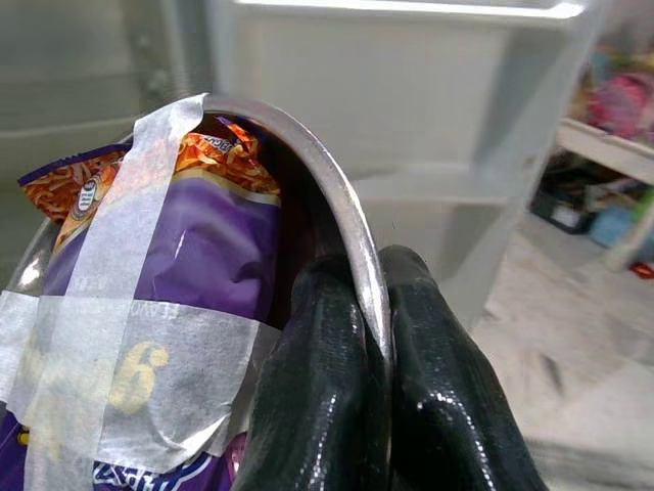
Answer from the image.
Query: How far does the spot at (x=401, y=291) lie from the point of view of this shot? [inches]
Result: 2.9 in
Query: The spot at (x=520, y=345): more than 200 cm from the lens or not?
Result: No
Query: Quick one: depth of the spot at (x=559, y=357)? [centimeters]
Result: 106.5 cm
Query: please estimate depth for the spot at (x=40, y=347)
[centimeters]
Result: 11.5 cm
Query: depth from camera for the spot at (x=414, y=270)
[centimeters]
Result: 8.2 cm
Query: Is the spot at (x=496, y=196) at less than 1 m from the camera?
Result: Yes
